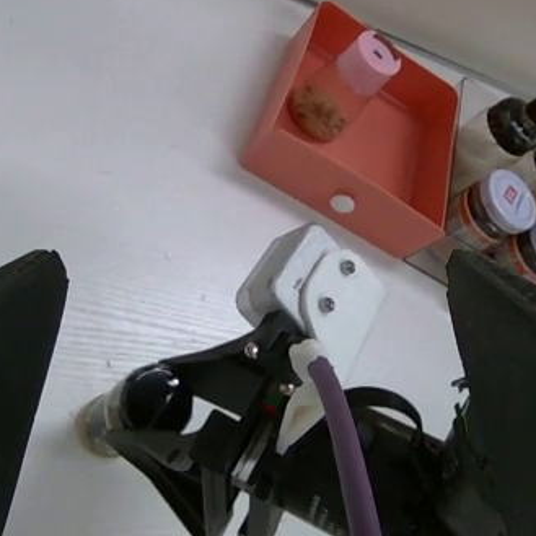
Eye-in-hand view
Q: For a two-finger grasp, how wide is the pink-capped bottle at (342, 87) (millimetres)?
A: 53 mm
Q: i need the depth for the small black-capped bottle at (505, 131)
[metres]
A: 0.62 m
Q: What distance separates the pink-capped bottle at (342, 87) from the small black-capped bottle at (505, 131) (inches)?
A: 7 in
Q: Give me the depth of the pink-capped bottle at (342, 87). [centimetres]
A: 58 cm
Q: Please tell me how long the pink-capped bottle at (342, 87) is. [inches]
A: 4 in
